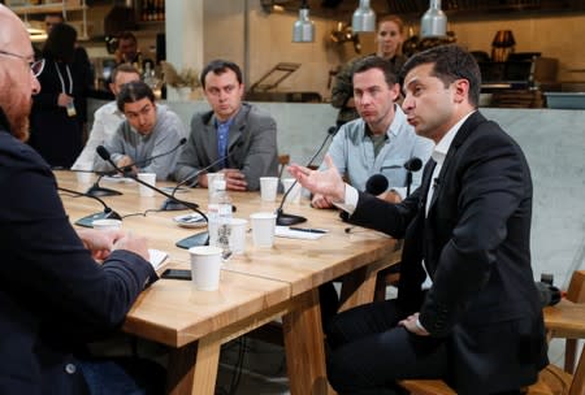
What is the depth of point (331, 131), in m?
2.14
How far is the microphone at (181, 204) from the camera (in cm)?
238.3
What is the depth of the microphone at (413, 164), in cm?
197.6
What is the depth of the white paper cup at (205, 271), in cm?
138.1
